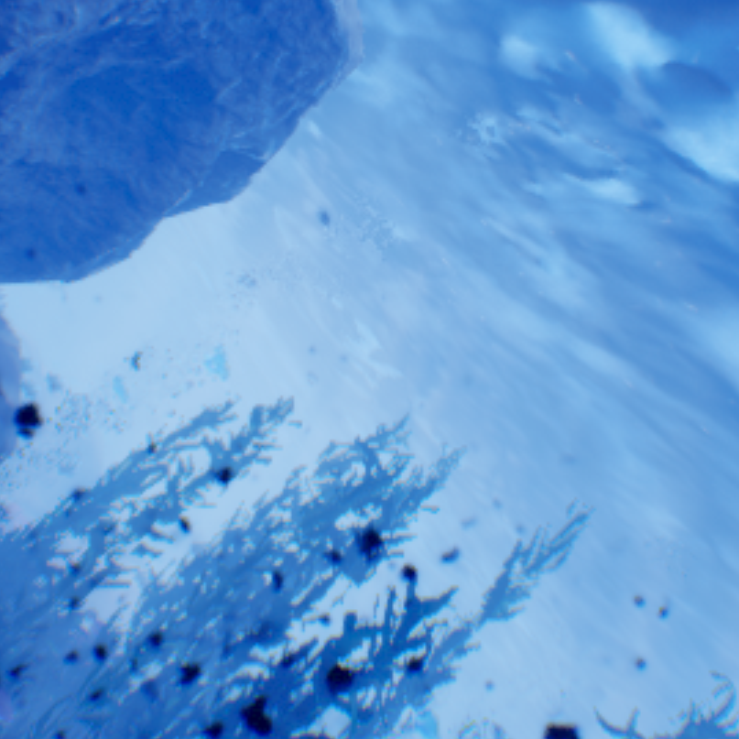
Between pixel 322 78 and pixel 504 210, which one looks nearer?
pixel 322 78

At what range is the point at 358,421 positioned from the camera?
43.8m

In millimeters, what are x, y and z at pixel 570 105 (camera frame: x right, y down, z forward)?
(3485, -4584, 14526)

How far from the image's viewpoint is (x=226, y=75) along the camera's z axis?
1138cm

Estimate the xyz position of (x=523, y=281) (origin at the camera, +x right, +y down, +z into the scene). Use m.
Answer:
(3.57, -2.14, 20.26)

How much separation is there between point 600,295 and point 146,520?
9679 millimetres

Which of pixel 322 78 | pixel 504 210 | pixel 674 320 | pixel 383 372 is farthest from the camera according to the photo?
pixel 383 372

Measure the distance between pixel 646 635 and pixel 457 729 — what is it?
199ft

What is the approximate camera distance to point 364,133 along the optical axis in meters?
22.2

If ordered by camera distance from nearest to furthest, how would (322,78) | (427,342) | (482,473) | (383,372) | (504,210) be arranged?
(322,78), (504,210), (427,342), (482,473), (383,372)

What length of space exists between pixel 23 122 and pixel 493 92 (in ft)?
29.8

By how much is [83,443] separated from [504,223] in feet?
75.0

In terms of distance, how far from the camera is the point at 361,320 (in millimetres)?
32903

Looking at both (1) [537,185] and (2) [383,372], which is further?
(2) [383,372]

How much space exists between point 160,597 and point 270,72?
8689mm

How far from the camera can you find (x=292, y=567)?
13.3 metres

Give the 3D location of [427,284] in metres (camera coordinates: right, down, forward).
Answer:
(1.68, -2.60, 25.29)

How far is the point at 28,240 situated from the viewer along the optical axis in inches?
488

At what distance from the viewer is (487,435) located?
1151 inches

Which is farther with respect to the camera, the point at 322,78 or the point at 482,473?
the point at 482,473

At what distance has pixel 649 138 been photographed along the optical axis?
13.5 meters

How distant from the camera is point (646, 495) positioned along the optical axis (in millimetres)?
22228

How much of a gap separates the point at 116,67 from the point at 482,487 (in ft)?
81.8
